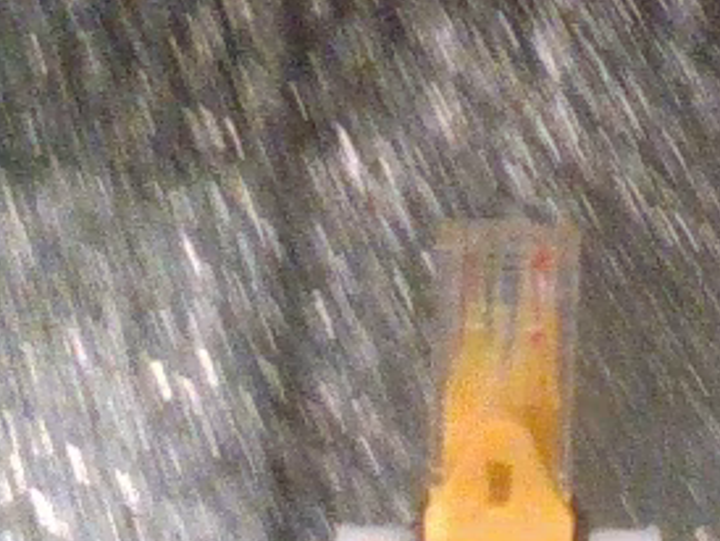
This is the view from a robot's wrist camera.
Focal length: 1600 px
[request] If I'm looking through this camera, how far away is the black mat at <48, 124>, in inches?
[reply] about 9 inches
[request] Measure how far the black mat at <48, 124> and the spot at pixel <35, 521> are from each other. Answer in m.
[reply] about 0.06 metres
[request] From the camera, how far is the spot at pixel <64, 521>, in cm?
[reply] about 24 centimetres
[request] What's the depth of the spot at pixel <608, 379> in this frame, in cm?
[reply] about 26 centimetres
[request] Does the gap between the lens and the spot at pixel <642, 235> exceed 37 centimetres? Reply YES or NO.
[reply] NO
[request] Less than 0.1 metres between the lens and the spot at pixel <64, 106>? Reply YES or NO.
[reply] NO
